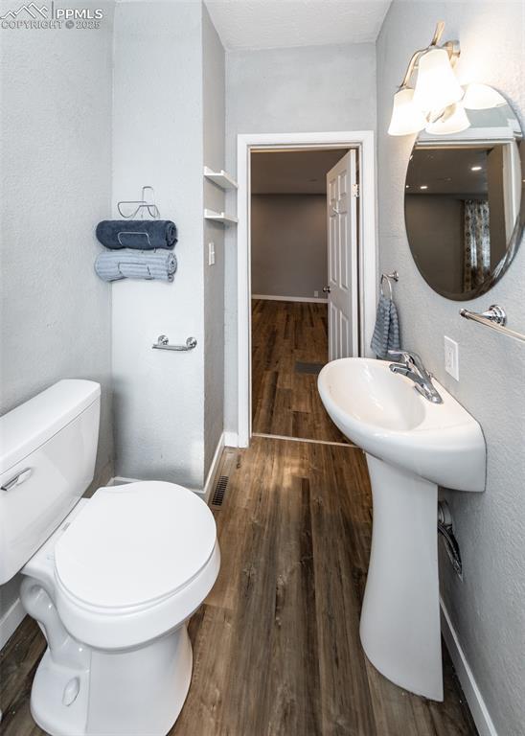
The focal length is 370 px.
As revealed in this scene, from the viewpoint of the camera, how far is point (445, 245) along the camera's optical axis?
1.24 metres

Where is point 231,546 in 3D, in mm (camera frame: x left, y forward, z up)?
(141, 1676, -810)

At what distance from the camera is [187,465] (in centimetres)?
189

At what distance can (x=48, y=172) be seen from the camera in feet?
4.33

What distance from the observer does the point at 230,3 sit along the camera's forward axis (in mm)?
1717

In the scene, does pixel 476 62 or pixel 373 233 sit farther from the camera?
pixel 373 233

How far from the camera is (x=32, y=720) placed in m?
1.03

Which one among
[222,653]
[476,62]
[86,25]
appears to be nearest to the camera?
[476,62]

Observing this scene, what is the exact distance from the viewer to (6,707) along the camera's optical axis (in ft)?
3.48

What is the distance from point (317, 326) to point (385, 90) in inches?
167

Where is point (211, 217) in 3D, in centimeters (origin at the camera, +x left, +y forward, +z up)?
(24, 176, 72)

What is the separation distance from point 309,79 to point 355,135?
0.41 metres

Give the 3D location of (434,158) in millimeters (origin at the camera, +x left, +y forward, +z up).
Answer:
(-609, 1310, 742)

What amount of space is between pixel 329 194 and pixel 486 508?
2.80 m

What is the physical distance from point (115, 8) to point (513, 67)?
5.84 feet

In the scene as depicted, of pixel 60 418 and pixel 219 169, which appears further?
pixel 219 169

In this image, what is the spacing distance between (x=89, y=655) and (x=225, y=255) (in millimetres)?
1985

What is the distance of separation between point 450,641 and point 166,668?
915 millimetres

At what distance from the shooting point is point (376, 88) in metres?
2.08

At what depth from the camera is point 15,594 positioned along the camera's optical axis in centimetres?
128

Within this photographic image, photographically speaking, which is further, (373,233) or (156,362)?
(373,233)

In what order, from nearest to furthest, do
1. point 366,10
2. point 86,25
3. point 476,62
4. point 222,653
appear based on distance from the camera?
point 476,62 → point 222,653 → point 86,25 → point 366,10

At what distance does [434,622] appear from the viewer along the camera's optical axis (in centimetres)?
109
